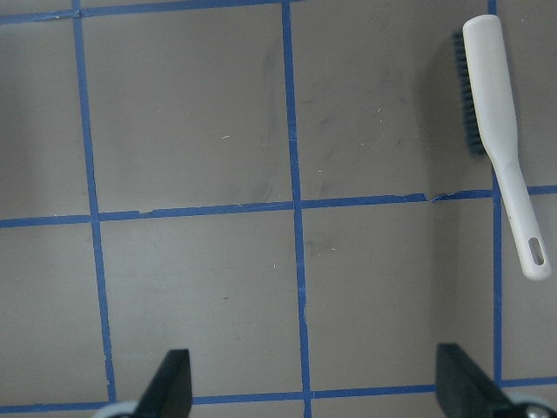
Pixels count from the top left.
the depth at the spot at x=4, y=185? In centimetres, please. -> 48.4 cm
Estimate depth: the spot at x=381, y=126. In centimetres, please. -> 47.2 cm
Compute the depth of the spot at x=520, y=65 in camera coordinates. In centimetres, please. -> 46.3 cm
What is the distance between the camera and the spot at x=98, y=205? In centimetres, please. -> 48.5 cm
